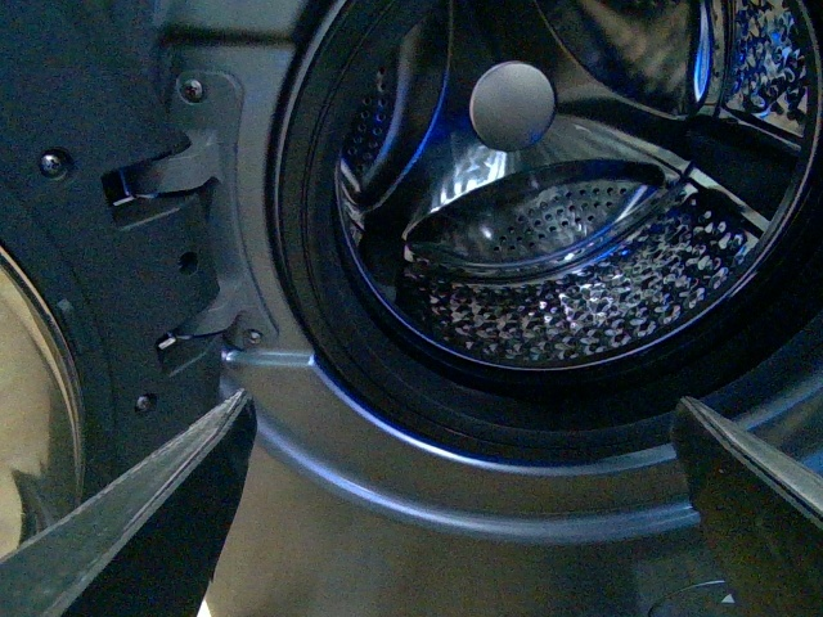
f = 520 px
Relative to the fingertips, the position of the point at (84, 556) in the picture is lower.
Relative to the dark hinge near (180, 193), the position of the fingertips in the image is lower.
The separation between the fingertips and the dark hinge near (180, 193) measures 8 in.
